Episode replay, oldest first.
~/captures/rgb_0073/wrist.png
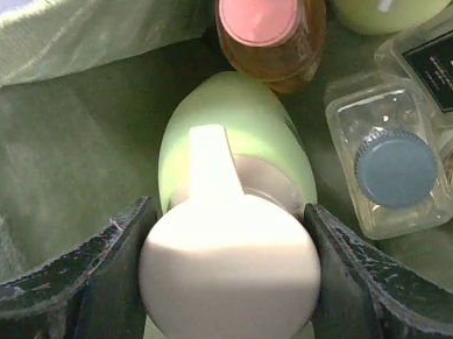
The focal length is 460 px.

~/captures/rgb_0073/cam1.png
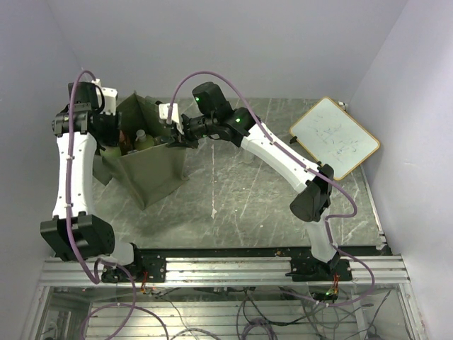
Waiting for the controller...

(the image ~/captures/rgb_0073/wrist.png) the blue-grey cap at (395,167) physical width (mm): 35
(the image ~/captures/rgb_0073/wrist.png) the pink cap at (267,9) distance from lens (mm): 175
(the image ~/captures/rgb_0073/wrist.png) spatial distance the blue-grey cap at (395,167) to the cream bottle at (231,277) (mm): 115
